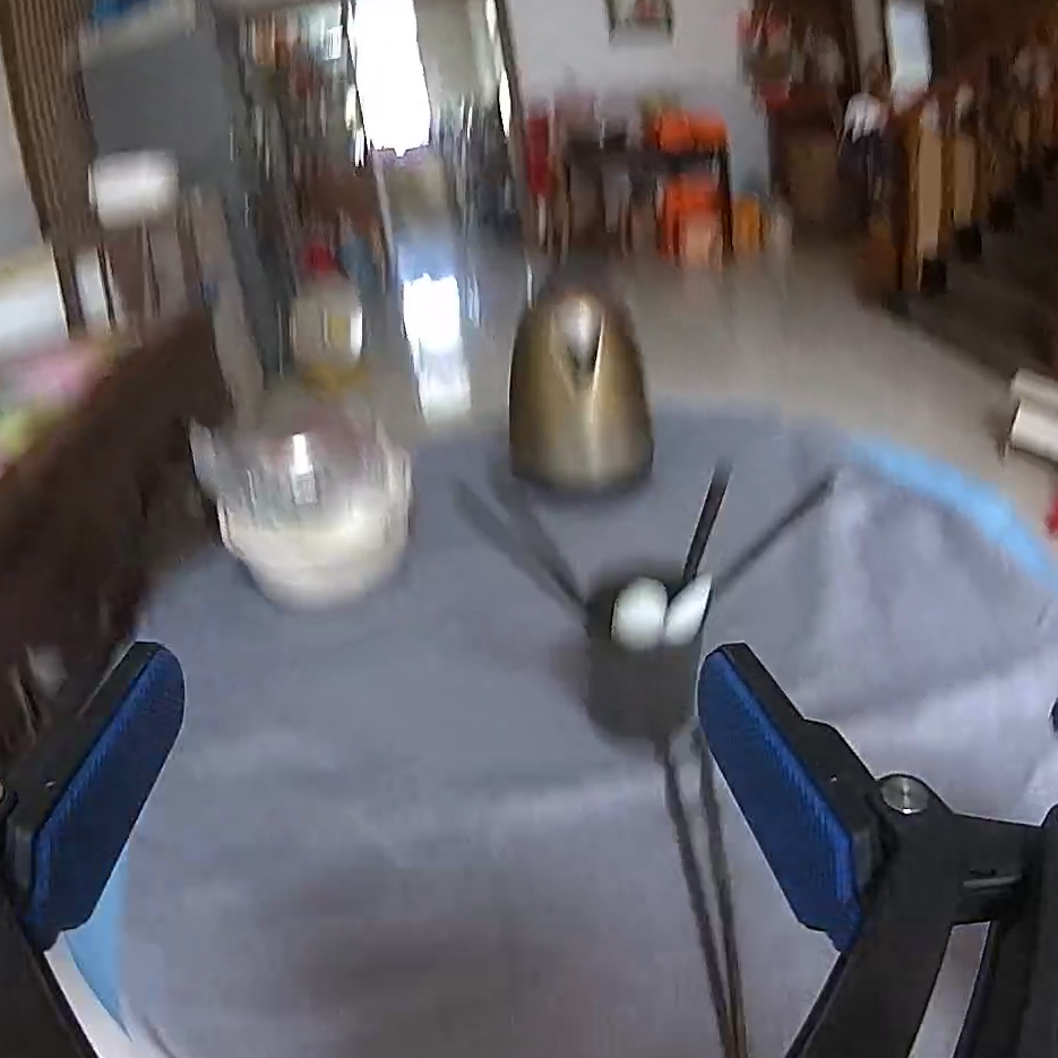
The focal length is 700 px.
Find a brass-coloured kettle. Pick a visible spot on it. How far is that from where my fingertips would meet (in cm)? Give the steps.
Where the fingertips would meet: at (434, 642), depth ≈ 13.1 cm
Brass-coloured kettle: at (578, 412), depth ≈ 65.3 cm
Forward = object depth − fingertip depth = 65.3 − 13.1 = 52.2 cm
Right of the fingertips ≈ 13.7 cm
Down from the fingertips ≈ -8.1 cm
Total distance = √(forward² + right² + down²) = √(52.2² + 13.7² + (-8.1)²) = 54.6 cm
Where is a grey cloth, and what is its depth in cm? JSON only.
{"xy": [409, 922], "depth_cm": 33.0}
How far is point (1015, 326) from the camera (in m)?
1.98
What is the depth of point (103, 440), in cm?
63.0
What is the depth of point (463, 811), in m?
0.40
